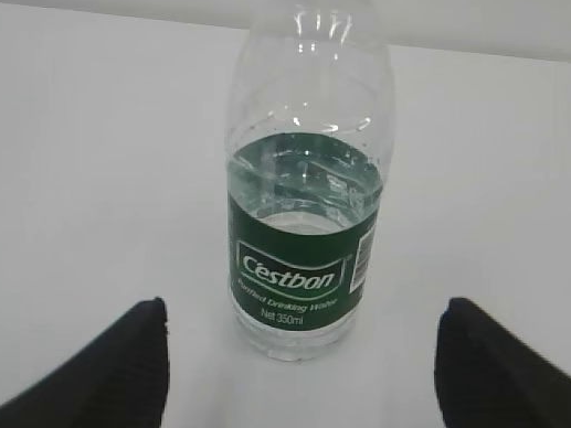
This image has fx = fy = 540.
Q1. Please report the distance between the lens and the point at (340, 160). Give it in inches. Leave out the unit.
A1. 6.9

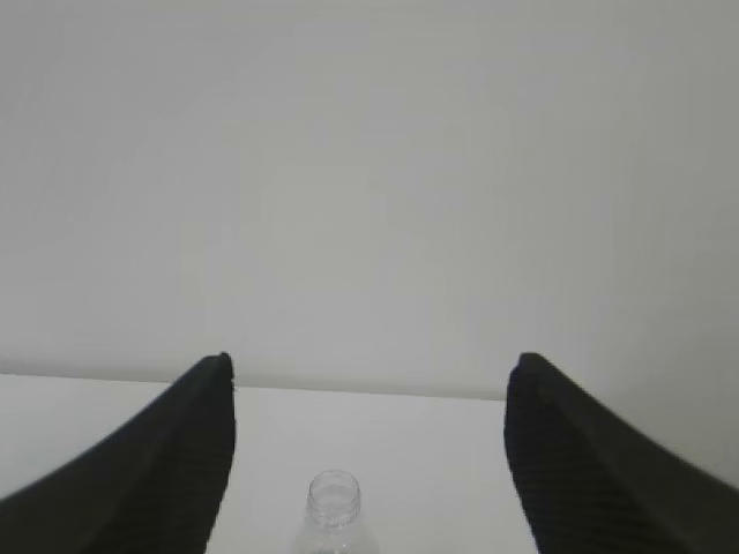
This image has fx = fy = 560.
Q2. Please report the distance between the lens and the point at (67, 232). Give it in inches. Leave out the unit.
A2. 22.2

